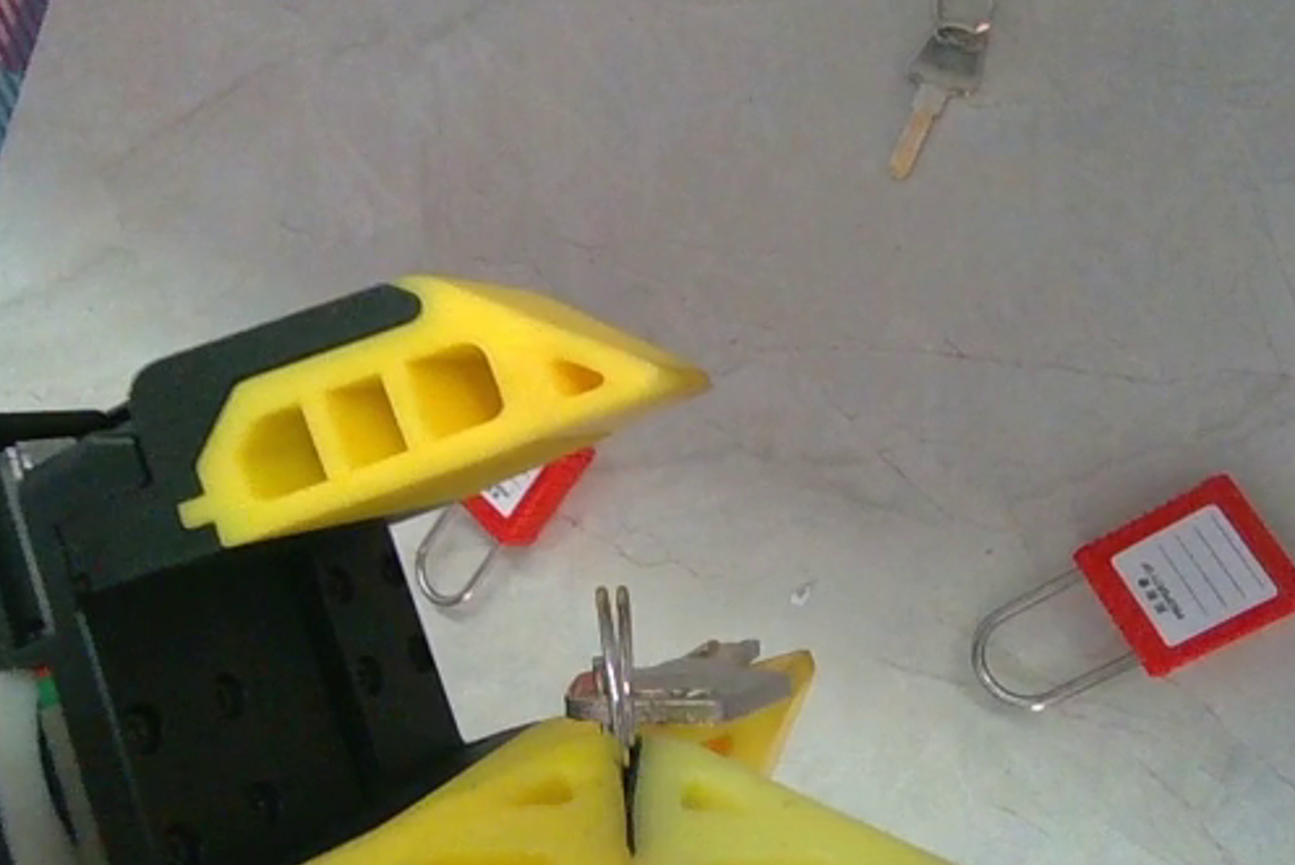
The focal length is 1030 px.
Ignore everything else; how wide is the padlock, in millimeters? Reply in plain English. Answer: My estimate is 39 mm.
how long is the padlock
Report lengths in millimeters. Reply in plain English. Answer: Best guess, 89 mm.
